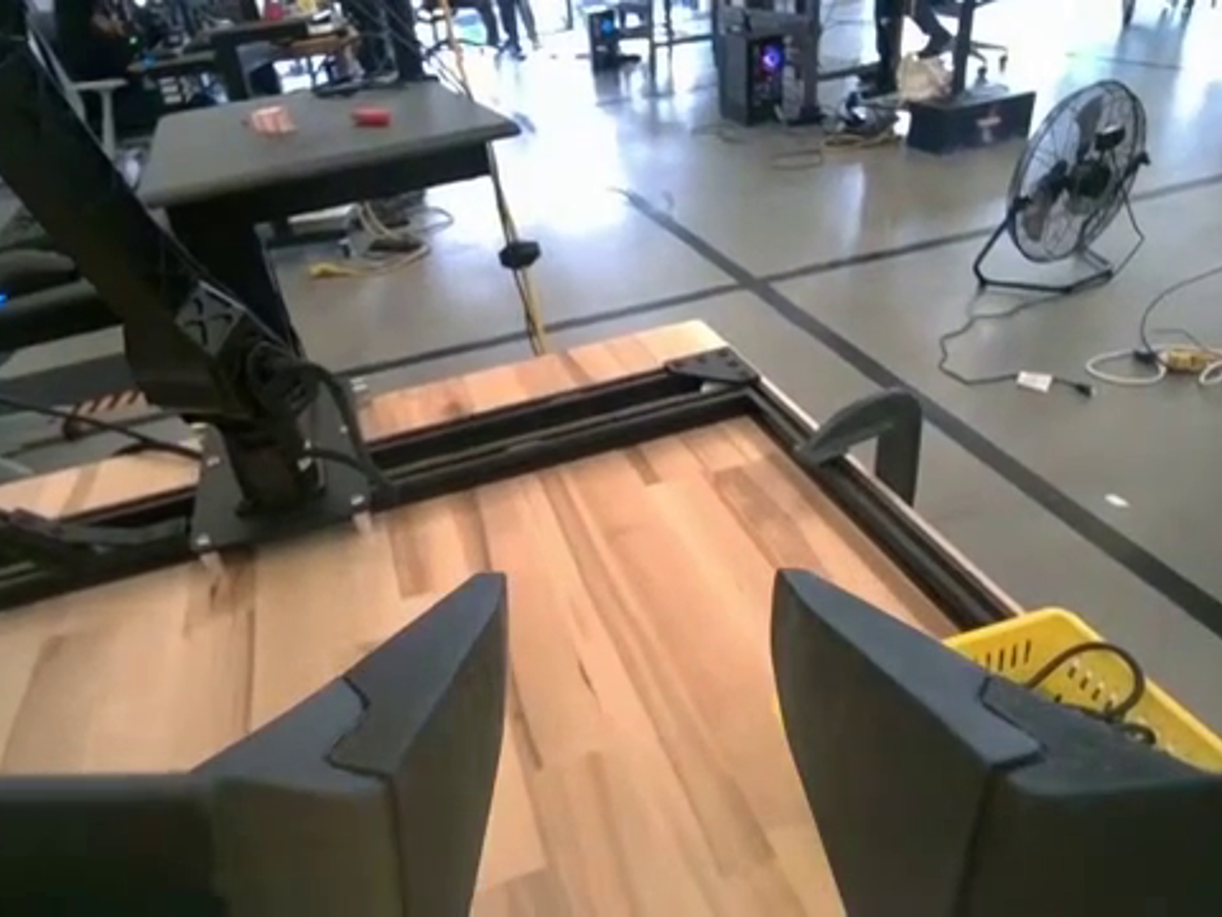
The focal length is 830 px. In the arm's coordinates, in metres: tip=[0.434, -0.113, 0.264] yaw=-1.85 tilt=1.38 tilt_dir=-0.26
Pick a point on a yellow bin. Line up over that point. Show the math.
Yellow bin: at (1073, 676)
Where the gripper would land: below the picture
Error right in the picture ≈ 0.194 m
Error up in the picture ≈ 0.182 m
Picture right, in the arm's axes = (cos(yaw), sin(yaw)) = (cos(-1.85), sin(-1.85)) = (-0.276, -0.961)
Picture up, in the arm's axes = (-sin(yaw), cos(yaw)) = (0.961, -0.276)
Move = error right × picture right + error up × picture up = 0.194 × (-0.276, -0.961) + 0.182 × (0.961, -0.276) = (0.121, -0.237) m
Goal = tip + move = (0.434, -0.113) + (0.121, -0.237) = (0.555, -0.350) m
Length of the move = √(0.121² + (-0.237)²) = 0.266 m
Lined up before the move (within 0.02 m)? 0.266 ≥ 0.02, so no
